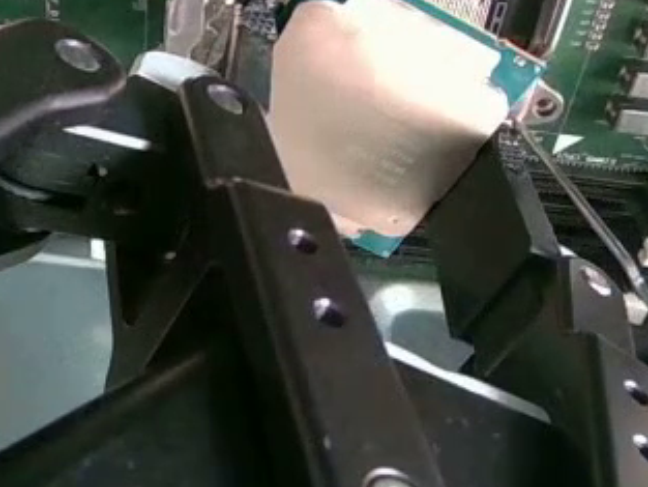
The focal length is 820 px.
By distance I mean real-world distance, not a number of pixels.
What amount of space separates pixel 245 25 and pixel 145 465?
8.9 centimetres

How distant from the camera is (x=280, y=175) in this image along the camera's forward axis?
0.332ft

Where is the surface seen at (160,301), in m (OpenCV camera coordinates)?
(-0.019, 0.007, 0.098)

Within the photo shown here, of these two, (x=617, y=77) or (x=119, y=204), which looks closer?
(x=119, y=204)

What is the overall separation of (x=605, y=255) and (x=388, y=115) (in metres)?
0.114

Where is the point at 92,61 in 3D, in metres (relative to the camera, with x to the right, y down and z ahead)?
(-0.030, -0.023, 0.102)

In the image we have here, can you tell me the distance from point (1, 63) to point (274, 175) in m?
0.035

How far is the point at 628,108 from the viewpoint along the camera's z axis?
19.9 centimetres

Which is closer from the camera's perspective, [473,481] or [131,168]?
[473,481]

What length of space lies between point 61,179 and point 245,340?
0.129ft

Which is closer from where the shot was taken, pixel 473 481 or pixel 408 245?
pixel 473 481

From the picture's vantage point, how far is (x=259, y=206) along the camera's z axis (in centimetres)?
8.9

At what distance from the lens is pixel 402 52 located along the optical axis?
0.454ft

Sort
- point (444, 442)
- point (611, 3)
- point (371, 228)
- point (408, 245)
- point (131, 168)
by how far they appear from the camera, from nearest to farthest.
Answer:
point (444, 442) → point (131, 168) → point (371, 228) → point (611, 3) → point (408, 245)

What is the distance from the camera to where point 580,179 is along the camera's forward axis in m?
0.221

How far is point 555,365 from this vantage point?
10.5 cm

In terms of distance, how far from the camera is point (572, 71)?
7.85 inches

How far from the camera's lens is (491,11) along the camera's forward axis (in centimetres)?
18.6

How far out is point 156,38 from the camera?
0.637ft

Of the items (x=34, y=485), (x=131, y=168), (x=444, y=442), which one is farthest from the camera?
(x=131, y=168)

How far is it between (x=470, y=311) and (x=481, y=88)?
0.039 m

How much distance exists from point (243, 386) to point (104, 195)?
41mm

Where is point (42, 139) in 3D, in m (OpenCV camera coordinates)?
(-0.034, -0.013, 0.098)
